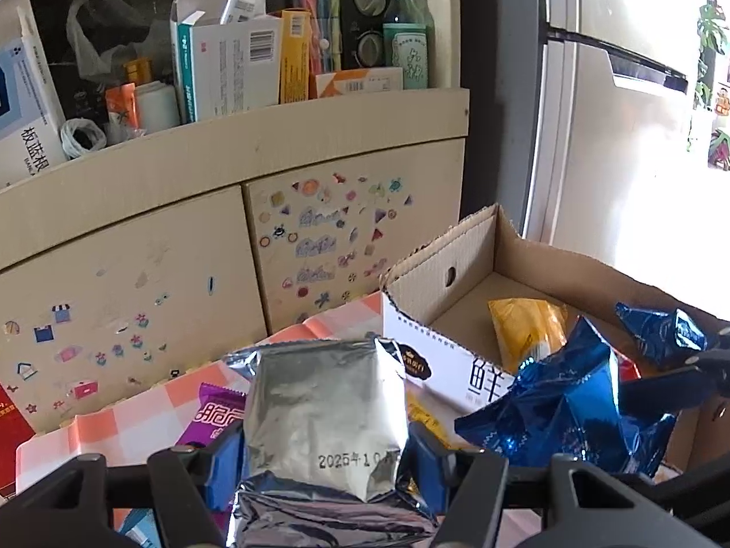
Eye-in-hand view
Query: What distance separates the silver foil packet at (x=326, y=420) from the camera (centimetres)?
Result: The silver foil packet at (x=326, y=420) sits about 13.2 cm away.
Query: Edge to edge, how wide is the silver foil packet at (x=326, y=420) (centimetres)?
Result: 5.3 cm or so.
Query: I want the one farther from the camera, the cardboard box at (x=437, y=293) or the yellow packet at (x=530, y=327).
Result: The cardboard box is further away.
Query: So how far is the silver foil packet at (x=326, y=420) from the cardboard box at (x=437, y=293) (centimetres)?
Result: approx 26.6 cm
